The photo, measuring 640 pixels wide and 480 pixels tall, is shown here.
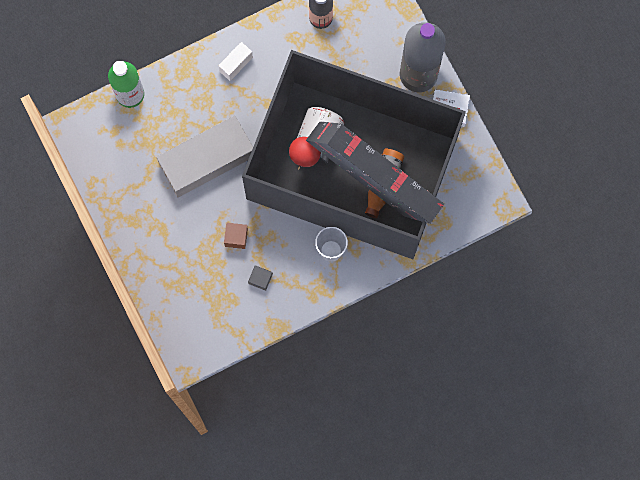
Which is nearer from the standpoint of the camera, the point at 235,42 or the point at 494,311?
the point at 235,42

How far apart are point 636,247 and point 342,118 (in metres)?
1.27

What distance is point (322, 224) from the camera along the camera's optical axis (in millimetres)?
3674

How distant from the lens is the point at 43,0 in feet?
15.73

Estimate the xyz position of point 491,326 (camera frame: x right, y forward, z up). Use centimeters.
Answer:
(48.0, 460.3, -24.2)

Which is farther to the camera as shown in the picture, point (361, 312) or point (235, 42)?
point (361, 312)

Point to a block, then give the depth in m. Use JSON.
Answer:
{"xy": [235, 61], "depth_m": 3.727}

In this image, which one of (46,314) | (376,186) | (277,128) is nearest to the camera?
(376,186)

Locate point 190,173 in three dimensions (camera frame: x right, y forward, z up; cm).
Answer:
(-28.8, 366.0, 14.8)

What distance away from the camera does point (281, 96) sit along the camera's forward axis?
142.72 inches

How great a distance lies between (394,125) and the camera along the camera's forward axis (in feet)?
12.28

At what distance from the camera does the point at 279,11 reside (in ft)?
12.47

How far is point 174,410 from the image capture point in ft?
14.94

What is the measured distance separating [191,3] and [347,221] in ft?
4.81

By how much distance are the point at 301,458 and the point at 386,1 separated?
137.6cm

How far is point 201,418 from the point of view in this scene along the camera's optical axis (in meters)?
4.55

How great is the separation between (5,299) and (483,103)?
146.9 centimetres

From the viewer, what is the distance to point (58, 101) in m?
4.73
